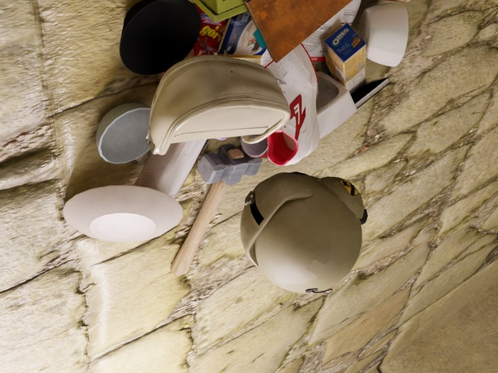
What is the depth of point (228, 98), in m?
0.962
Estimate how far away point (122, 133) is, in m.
1.029
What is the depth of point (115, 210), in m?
1.101
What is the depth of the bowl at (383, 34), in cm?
124.1
